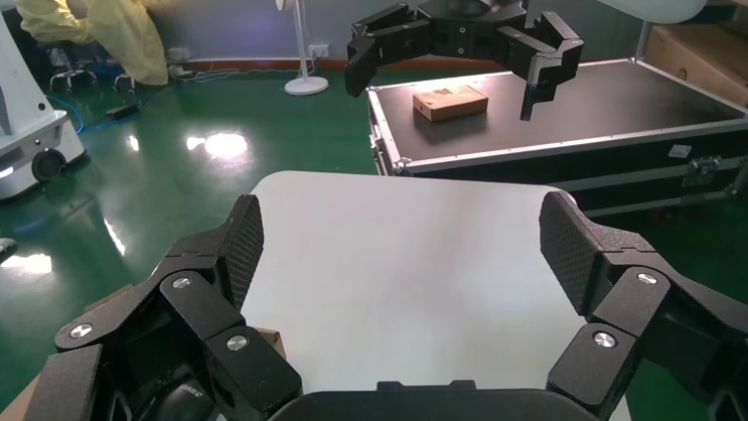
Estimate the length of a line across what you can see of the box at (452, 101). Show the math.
Physical size ~ 26.4 cm
Edge pixels: (415, 108), (487, 96)
Size in pixels = sqrt((487 - 415)**2 + (108 - 96)**2) = 73 px
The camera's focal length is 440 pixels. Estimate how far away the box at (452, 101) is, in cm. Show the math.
Depth = focal length * physical size / size in pixels = 440 * 26.4 / 73 = 159.1 cm
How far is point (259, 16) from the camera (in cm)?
334.2
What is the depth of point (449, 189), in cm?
83.0
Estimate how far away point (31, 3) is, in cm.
301.5
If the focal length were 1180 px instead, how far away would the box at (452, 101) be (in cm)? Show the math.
Depth = focal length * physical size / size in pixels = 1180 * 26.4 / 73 = 426.7 cm
